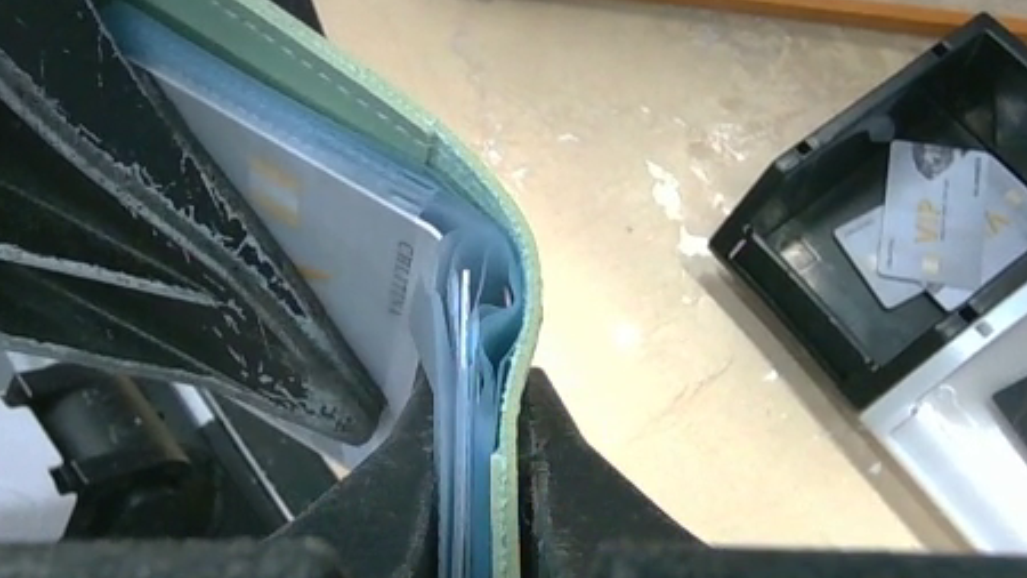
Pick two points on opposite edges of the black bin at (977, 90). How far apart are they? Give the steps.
True span ≈ 11.8 cm
Edge pixels: (858, 104), (1007, 295)
Span in the image = √((1007 - 858)² + (295 - 104)²) = 242 px
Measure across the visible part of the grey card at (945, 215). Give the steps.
True span ≈ 5.6 cm
Edge pixels: (883, 209), (985, 220)
Span in the image = √((985 - 883)² + (220 - 209)²) = 103 px
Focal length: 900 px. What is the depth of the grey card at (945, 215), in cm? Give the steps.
Distance = focal length × true span / span in the image = 900 × 5.6 / 103 = 48.9 cm
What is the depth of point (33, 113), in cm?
10.6
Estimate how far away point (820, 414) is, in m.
0.485
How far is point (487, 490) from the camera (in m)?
0.097
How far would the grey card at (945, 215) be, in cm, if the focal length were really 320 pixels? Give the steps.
Distance = focal length × true span / span in the image = 320 × 5.6 / 103 = 17.4 cm
